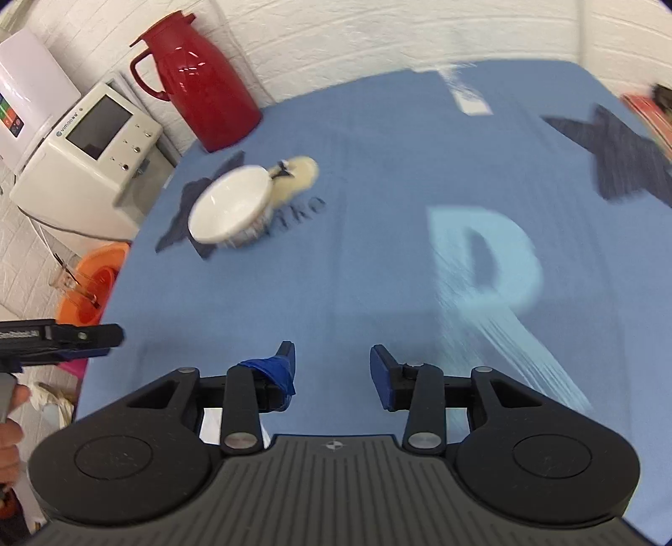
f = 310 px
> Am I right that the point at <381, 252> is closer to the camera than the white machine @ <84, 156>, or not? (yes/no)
yes
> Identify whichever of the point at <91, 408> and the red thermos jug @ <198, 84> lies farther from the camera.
the red thermos jug @ <198, 84>
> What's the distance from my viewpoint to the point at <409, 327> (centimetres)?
Roughly 24.6 centimetres from the viewpoint.
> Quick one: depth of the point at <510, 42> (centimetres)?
That's 39.8 centimetres.
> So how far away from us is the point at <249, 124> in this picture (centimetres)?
The point at <249, 124> sits about 54.0 centimetres away.
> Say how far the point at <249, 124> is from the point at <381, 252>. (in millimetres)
About 419 millimetres, straight-line.
